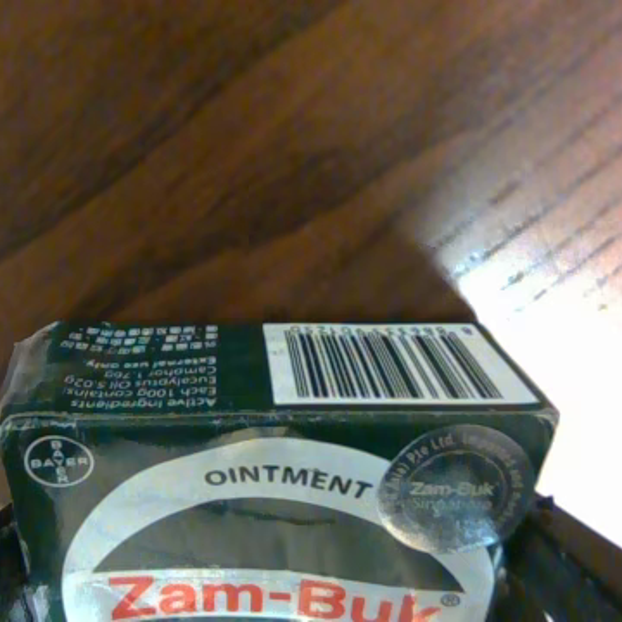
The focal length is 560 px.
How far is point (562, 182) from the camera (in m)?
0.075
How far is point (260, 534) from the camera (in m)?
0.068
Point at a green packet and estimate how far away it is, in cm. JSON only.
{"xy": [273, 472], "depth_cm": 6.5}
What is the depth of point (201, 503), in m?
0.066
